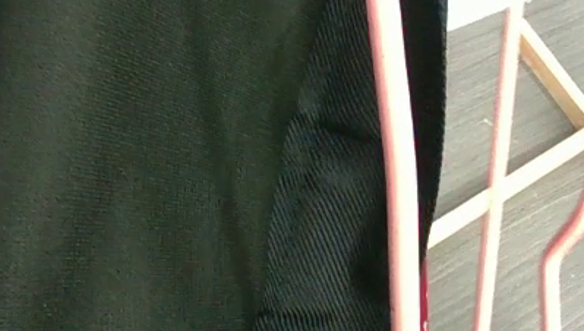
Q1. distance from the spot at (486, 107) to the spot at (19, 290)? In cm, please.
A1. About 52.3 cm, straight-line.

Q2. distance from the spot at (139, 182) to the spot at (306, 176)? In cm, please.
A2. About 4.0 cm, straight-line.

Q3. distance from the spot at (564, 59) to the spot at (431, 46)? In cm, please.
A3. About 55.4 cm, straight-line.

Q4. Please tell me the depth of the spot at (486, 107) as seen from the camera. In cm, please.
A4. It's 59.1 cm away.

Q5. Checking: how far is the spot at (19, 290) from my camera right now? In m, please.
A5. It's roughly 0.132 m from the lens.

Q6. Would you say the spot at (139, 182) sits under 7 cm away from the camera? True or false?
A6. false

